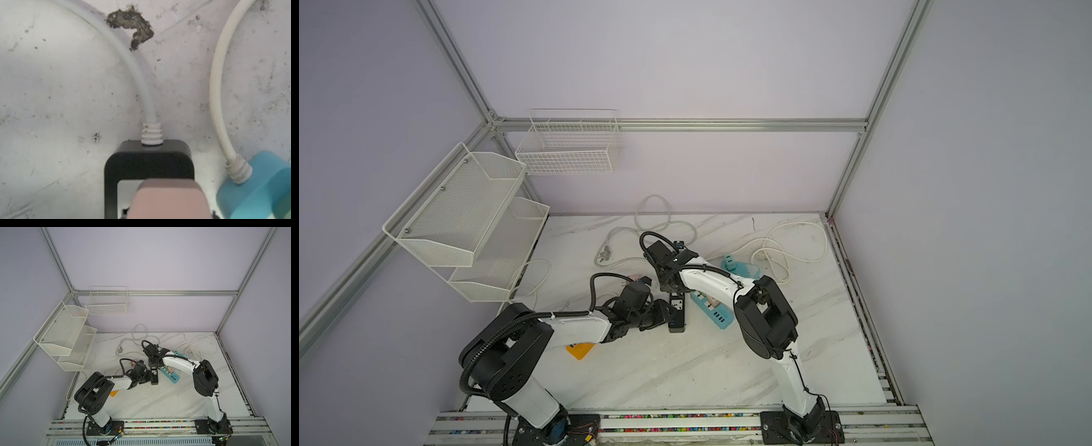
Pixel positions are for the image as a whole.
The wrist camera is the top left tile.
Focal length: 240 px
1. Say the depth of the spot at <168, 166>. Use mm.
129
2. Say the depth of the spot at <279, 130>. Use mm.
150
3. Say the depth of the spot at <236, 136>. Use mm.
154
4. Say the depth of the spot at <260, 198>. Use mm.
125
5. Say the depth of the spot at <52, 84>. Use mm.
166
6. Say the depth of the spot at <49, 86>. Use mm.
166
